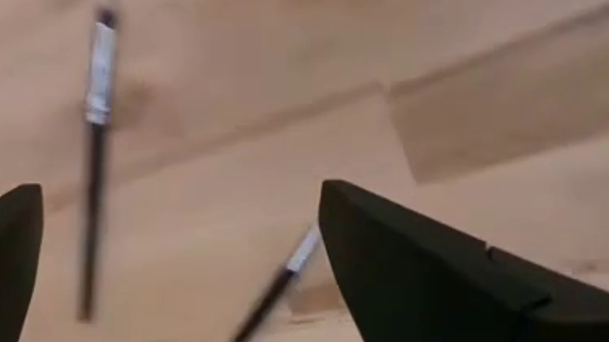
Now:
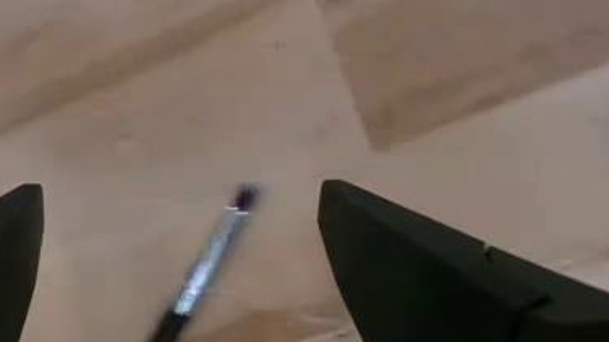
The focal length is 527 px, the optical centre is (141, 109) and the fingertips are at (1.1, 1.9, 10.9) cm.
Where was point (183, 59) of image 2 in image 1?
[305, 122]
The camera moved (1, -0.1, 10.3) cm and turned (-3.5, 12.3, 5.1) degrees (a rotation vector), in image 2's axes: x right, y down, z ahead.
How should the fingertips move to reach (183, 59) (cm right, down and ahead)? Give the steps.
Same point in image 1: (305, 122)
Lens distortion: small
Without the rotation = (305, 122) rotated by (3.5, -12.3, -5.1) degrees = (186, 81)
Parallax in y = 81 - 59 = 22 px
Pixels from centre = 81 - 109 = -28 px
Depth = (focal length × move down - pixels from centre × move ahead) / parallax = (527 × (-0.1) - (-28) × 10.3) / 22 = (-52.7 - (-288.4)) / 22 = 235.7 / 22 = 10.7 cm
Right of the camera = (x - centre x) × depth / focal length = (183 - 141) × 10.7 / 527 = 0.9 cm
Down from the camera = (y - centre y) × depth / focal length = (59 - 109) × 10.7 / 527 = -1.0 cm
Offset = (right, down, depth) - fingertips = (0.9, -1.0, 10.7) - (1.1, 1.9, 10.9) = (-0.2, -2.9, -0.2) cm
Between the fingers? no
